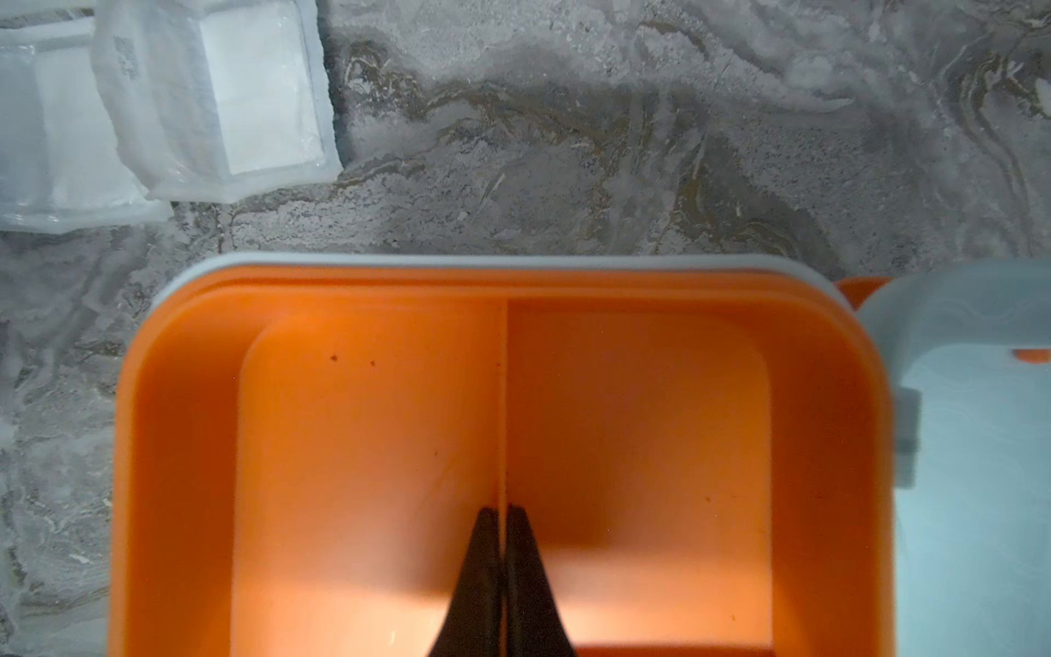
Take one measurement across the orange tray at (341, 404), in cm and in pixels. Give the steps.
Actual size: about 17.6 cm
Edges: (115, 461), (891, 461)
Size in pixels = 891 - 115 = 776 px
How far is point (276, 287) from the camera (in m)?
0.09
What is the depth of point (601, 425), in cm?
11.0
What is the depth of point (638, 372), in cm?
10.9
